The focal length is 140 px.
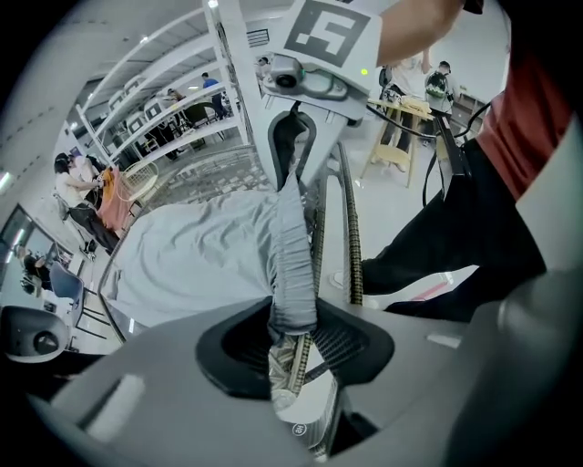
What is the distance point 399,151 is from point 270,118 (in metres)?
1.499

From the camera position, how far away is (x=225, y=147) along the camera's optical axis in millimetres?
1762

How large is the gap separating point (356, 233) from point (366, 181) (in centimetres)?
124.1

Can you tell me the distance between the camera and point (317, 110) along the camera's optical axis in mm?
108

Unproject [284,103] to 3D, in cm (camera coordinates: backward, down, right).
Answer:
(-11.0, -13.0, -0.6)

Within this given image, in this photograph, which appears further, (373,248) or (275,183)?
(373,248)

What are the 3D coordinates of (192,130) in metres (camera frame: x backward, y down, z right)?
(-1.269, -1.252, -1.228)

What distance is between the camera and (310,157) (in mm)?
129

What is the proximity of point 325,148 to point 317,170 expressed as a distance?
2.4cm

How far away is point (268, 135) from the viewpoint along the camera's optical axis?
0.127 m

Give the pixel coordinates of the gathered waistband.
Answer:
(292, 264)

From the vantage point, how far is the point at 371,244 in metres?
0.820

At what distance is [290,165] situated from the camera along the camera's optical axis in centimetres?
15.9

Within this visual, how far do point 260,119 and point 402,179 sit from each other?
158.8 centimetres

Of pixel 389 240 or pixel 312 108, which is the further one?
pixel 389 240

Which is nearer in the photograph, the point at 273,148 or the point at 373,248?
the point at 273,148

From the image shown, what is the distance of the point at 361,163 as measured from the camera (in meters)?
1.332

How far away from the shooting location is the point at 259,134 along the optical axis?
0.129m
